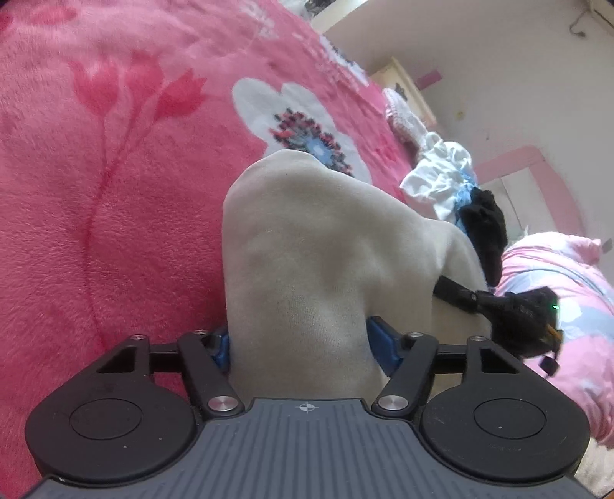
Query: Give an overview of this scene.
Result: A black and grey gripper holds a bunched cream-beige cloth over a pink floral bed covering. More fabric in white, black and pastel pink lies off to the right, along with another black device. Pale walls are visible in the background.
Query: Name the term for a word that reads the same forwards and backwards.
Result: A palindrome
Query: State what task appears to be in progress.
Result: A cream-beige piece of cloth is being handled on a bed, perhaps to fold it.
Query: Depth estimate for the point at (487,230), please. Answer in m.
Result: It's roughly 0.529 metres from the lens.
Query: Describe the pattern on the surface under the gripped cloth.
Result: Flowers on a pink background
